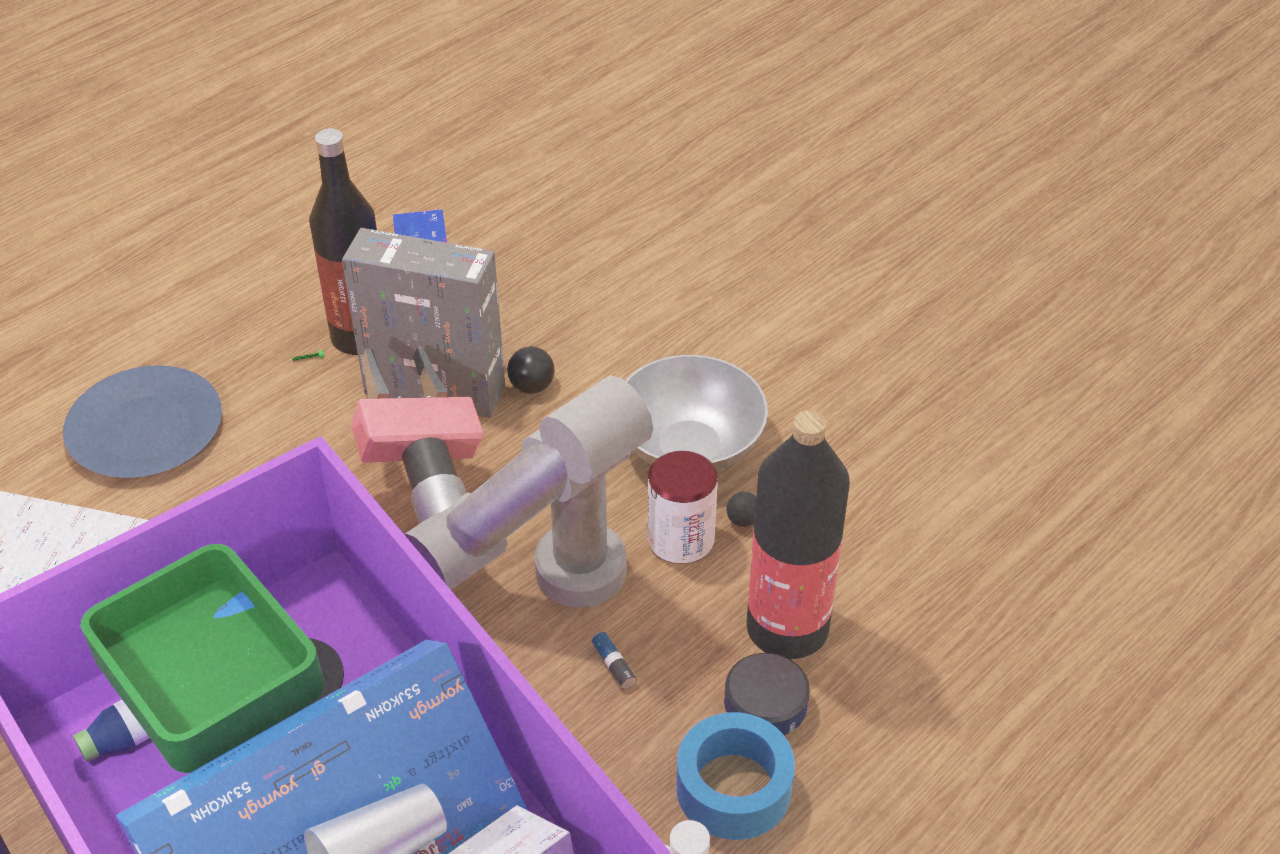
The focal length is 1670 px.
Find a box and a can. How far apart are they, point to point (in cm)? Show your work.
Box: pixel (340, 767), depth ~ 147.7 cm
Can: pixel (682, 506), depth ~ 175.3 cm
Difference in the image plane ~ 37.8 cm
Depth difference = 175.3 - 147.7 = 27.6 cm
Total distance = sqrt(difference in the image plane**2 + depth difference**2) = sqrt(37.8**2 + 27.6**2) = 46.8 cm
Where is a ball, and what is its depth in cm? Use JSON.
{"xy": [531, 369], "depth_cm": 196.7}
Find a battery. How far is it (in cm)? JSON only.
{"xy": [614, 660], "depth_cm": 171.7}
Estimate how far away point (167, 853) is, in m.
1.409
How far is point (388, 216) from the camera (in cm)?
223.8
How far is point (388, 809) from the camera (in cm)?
144.7
